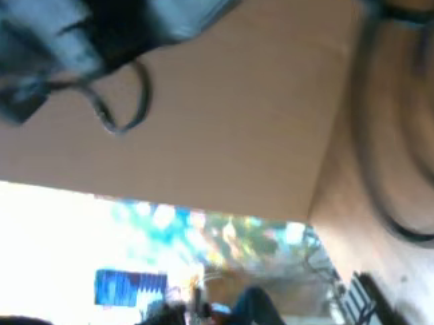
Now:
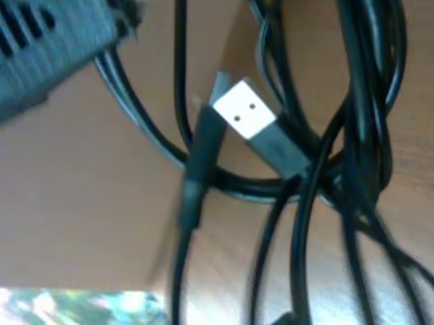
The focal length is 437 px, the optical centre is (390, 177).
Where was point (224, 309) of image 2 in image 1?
[371, 242]
